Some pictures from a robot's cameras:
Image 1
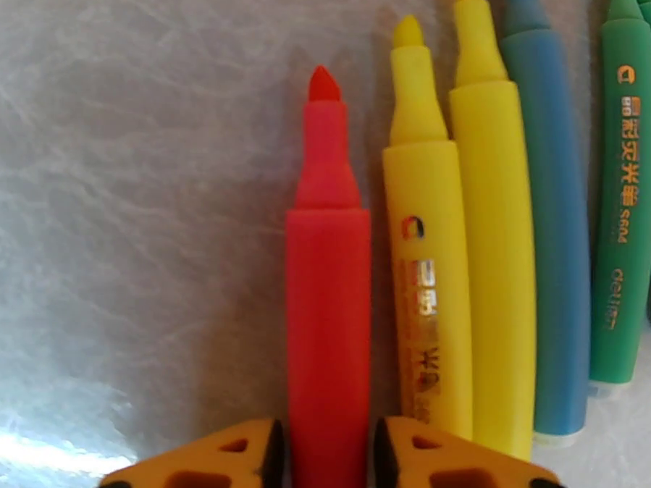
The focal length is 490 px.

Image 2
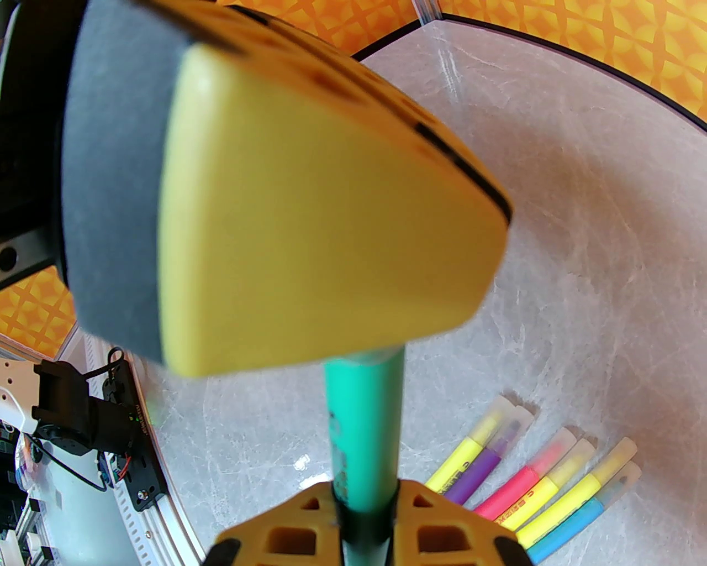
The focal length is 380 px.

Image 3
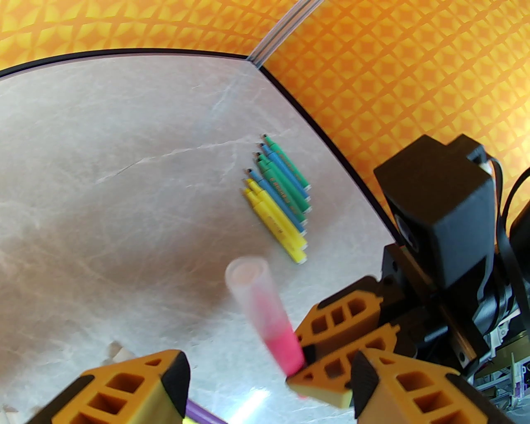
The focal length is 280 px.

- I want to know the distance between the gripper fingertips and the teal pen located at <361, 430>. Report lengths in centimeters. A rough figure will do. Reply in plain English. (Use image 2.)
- The teal pen located at <361, 430> is 3 cm away.
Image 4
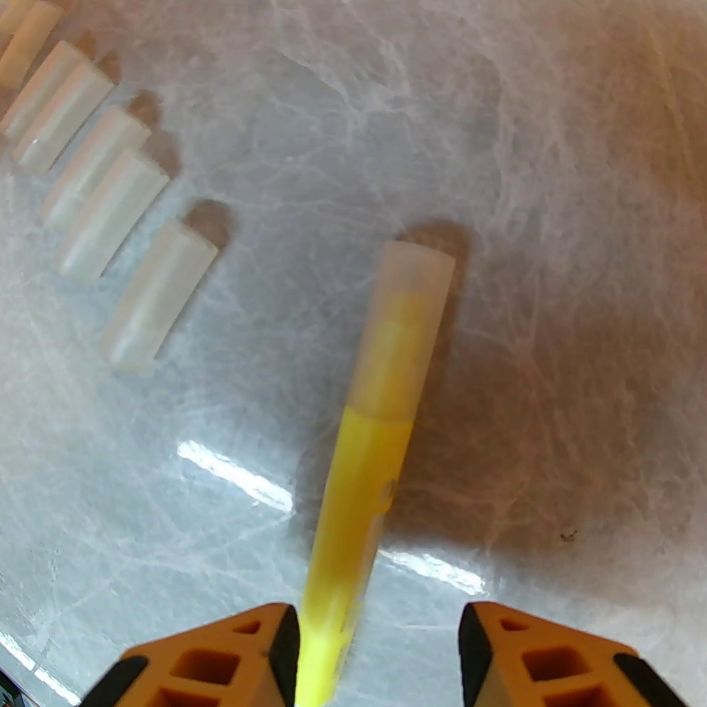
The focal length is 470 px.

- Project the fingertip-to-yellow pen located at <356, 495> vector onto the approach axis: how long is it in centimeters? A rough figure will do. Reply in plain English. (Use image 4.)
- 2 cm more.
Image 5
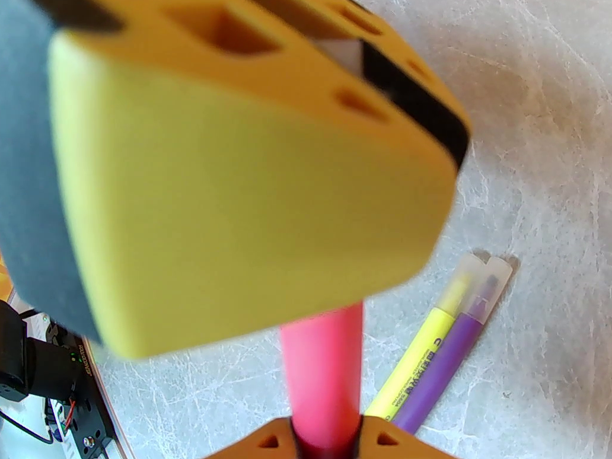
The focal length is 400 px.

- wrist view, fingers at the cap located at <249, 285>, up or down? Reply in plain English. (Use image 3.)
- In the picture, up.
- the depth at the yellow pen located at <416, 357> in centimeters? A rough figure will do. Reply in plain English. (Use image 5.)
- Approximately 20 cm.
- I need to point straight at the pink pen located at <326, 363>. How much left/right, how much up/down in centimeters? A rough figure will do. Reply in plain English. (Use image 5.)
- The offset is 0 cm left and 3 cm up.
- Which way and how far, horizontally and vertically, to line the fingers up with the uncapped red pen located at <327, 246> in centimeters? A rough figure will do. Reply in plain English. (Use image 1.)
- Move 0 cm left and 4 cm up to align with the uncapped red pen located at <327, 246>.
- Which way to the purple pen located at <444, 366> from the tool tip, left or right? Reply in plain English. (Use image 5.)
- My answer: right.
